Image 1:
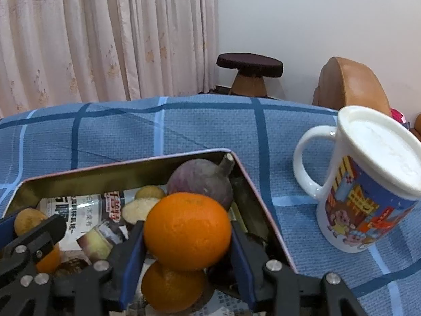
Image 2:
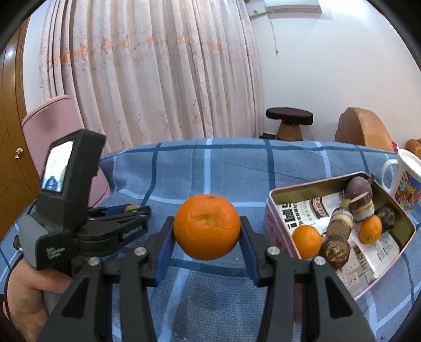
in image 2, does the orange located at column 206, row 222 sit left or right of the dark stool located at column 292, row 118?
left
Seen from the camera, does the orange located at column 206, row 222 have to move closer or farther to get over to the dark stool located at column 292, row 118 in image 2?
farther
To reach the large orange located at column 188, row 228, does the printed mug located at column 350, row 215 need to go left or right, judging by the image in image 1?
left
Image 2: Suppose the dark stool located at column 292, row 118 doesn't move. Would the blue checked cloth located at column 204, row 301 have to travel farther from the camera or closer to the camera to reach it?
farther
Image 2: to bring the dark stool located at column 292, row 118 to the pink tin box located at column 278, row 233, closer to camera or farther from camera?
closer
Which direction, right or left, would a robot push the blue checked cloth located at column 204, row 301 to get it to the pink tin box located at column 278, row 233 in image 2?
right
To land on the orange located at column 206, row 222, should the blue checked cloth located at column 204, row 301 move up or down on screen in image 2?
up
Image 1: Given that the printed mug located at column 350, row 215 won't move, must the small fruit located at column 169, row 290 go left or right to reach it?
right
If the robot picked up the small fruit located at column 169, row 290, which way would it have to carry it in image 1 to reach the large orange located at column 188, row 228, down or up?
up
